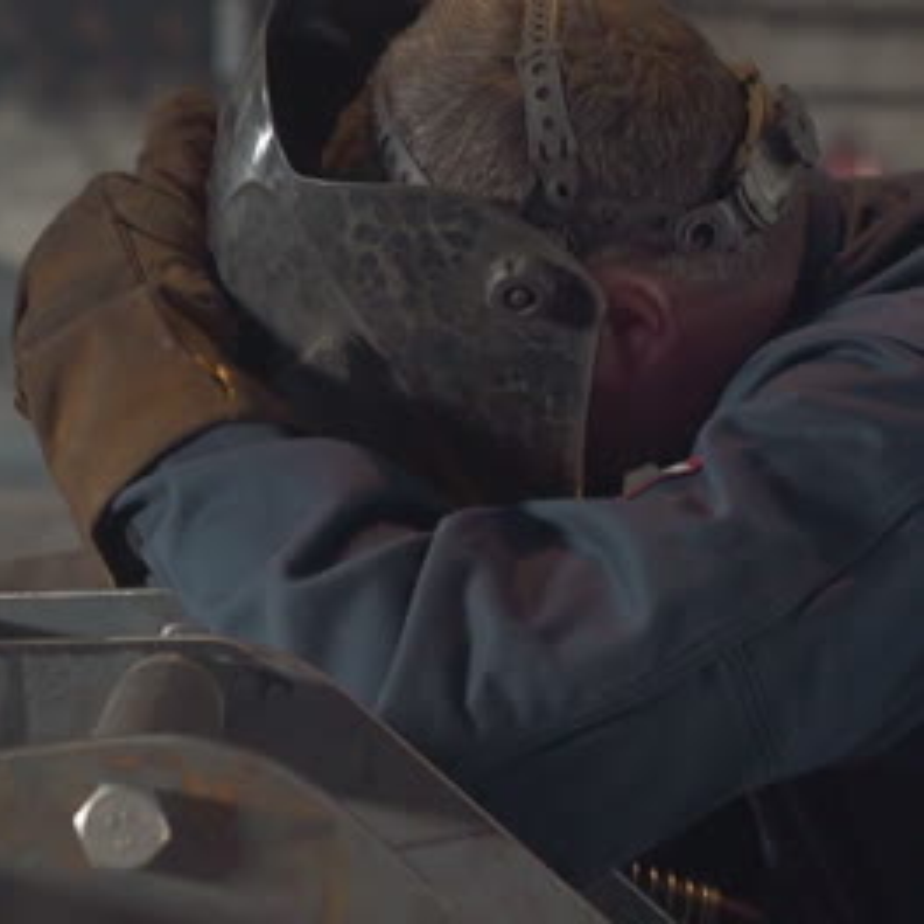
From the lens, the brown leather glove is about 1.90 m away.
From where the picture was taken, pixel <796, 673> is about 1.70 m away.
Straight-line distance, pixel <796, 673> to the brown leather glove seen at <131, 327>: 0.42 m.
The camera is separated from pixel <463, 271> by 1.83 m.
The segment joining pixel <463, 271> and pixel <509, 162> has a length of 0.06 m.
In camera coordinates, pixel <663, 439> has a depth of 1.95 m.
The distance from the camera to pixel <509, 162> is 1.83 m.
